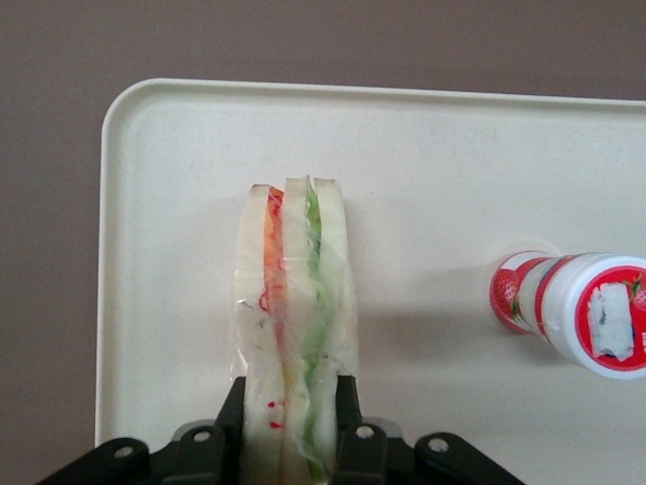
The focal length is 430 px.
Taking depth into account, the tray @ x=440, y=149 and the cup @ x=587, y=325 are 127 millimeters apart.
In this image, the depth of the cup @ x=587, y=325 is roughly 179 millimeters.
Relative to the camera, the spot at x=33, y=231 is deeper than the sandwich @ x=292, y=323 by 95 millimeters.
